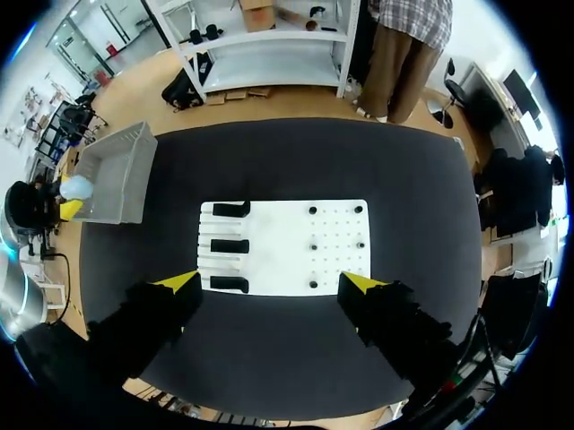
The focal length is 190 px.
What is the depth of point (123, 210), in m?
0.277
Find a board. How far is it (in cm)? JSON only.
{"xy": [287, 225], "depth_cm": 30.9}
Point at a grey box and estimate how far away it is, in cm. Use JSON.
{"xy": [117, 175], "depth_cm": 39.0}
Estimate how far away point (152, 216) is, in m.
0.341
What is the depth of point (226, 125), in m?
0.380
